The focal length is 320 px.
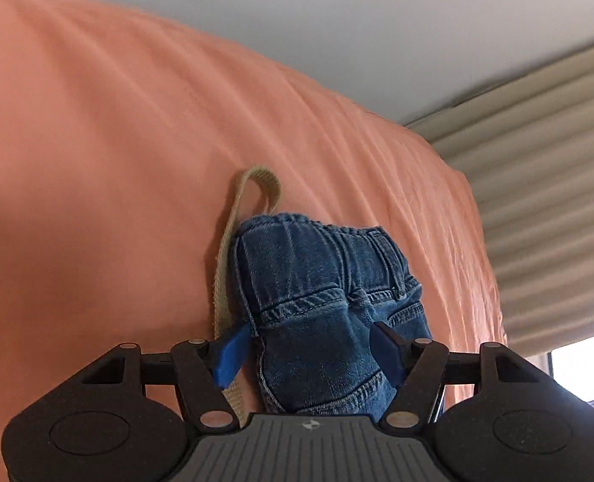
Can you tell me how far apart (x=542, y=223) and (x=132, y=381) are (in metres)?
1.84

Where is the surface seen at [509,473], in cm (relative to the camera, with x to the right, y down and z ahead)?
(3.8, 4.2, 3.6)

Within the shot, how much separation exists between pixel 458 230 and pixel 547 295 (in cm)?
117.8

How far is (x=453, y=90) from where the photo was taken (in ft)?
4.58

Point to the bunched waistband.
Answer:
(322, 291)

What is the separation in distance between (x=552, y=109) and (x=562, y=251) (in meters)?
0.79

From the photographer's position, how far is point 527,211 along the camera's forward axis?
4.508 ft

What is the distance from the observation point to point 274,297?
151mm

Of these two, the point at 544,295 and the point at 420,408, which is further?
the point at 544,295

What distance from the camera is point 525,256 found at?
138.9 centimetres

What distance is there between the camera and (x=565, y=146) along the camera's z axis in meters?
1.19

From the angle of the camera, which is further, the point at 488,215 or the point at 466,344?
the point at 488,215

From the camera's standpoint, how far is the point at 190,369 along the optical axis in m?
0.08

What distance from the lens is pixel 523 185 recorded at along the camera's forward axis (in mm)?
1379

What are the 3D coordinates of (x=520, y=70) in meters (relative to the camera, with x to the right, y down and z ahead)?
(1.206, -0.953, 1.232)

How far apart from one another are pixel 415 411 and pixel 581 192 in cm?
185.1

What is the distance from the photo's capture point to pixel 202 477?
42 millimetres

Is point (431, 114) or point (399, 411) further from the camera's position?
point (431, 114)
